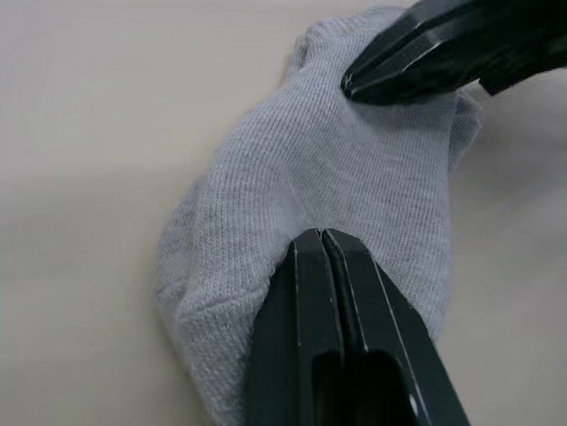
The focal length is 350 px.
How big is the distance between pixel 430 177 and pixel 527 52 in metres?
0.056

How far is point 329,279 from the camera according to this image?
0.220ft

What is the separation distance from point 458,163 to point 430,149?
0.024m

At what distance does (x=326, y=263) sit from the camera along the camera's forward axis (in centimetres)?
7.1

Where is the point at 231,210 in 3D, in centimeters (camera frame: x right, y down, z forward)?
(-1.2, 0.0, 8.1)

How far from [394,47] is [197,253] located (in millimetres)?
90

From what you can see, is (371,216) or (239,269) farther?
(371,216)

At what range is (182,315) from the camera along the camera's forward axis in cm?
6.8

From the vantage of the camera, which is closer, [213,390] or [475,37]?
[213,390]

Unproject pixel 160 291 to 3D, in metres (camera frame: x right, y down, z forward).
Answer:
(-0.029, 0.019, 0.081)

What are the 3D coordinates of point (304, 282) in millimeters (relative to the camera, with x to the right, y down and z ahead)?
(4, 13, 65)

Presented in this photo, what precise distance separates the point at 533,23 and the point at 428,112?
40mm

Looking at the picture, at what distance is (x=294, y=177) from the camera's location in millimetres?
99

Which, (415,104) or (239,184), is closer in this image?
(239,184)

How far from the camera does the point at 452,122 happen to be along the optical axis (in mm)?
131

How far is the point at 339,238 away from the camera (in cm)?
8.2

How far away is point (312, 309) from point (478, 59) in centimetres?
11.0

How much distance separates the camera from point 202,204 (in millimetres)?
83

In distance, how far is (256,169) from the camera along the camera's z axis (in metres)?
0.089

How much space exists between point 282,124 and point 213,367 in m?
0.066

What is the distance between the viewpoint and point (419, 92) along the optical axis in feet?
0.400
